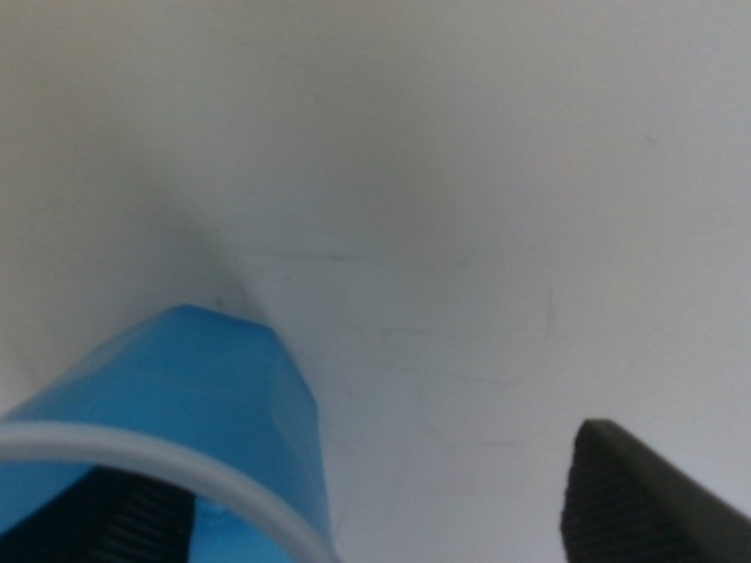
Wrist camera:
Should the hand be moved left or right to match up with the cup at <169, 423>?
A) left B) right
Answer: A
